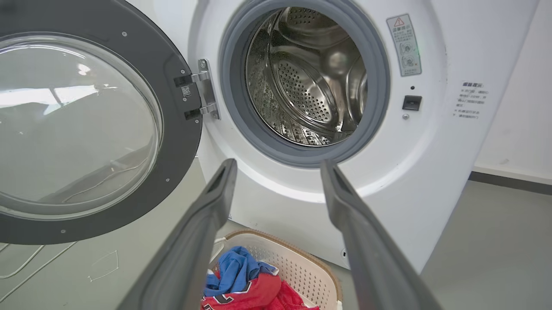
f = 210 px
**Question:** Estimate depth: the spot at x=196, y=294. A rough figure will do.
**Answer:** Around 64 millimeters.

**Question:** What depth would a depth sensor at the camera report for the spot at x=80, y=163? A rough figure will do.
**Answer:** Its depth is about 378 millimeters.

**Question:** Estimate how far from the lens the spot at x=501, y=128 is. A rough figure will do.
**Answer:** I'd say 705 millimeters.

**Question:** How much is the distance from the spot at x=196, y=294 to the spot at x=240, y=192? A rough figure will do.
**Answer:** Roughly 558 millimeters.

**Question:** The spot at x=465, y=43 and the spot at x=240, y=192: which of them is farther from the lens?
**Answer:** Probably the spot at x=240, y=192.

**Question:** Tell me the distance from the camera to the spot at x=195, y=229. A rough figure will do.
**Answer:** Depth: 73 millimeters.

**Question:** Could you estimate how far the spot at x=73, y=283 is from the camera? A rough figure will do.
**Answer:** Roughly 618 millimeters from the viewpoint.

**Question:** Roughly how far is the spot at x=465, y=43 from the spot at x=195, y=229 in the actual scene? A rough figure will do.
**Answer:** I get 339 millimeters.

